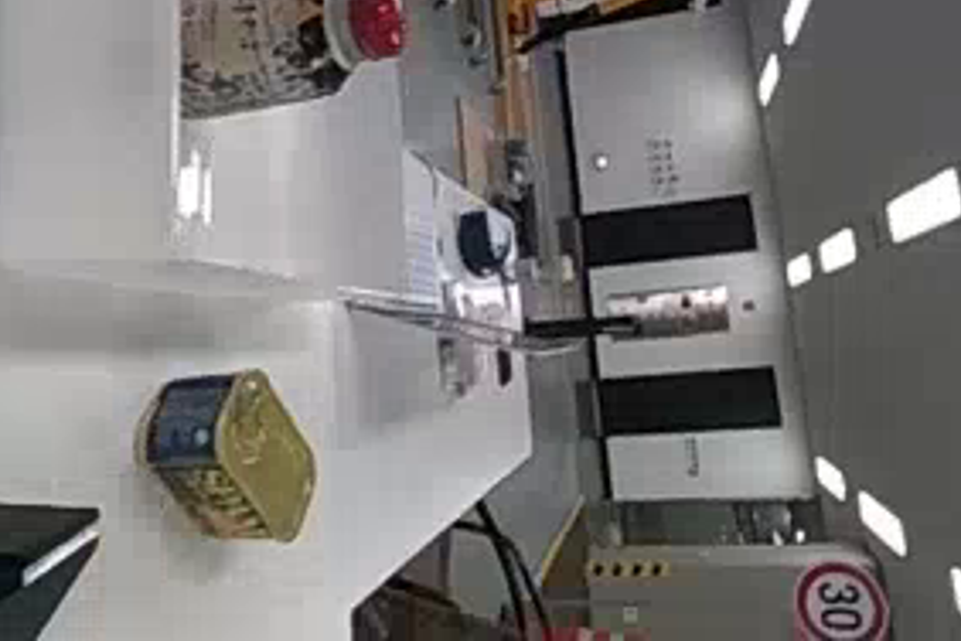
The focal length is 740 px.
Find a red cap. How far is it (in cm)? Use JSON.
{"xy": [373, 11], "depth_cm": 36.1}
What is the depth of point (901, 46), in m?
4.544
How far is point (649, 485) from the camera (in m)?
9.203
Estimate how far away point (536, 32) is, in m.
6.643
